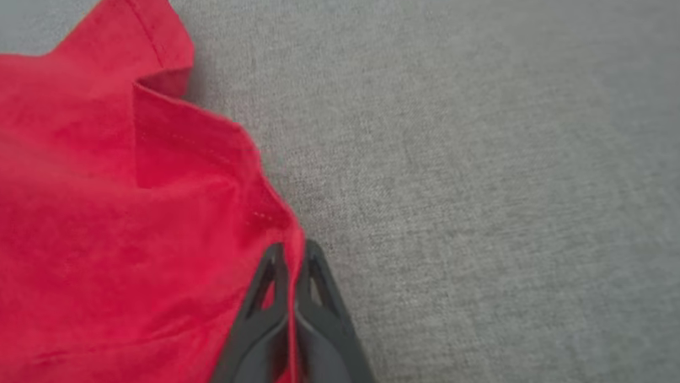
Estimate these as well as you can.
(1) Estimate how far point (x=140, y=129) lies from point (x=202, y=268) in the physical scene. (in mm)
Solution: About 59 millimeters.
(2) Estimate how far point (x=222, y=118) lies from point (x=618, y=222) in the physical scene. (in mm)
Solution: About 120 millimeters.
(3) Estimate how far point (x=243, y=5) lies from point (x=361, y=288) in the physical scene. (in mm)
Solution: About 151 millimeters.
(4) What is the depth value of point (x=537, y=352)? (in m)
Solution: About 0.108 meters.
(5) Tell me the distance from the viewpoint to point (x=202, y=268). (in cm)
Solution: About 11.9 centimeters.
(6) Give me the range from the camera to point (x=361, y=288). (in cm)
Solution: About 11.9 centimeters.
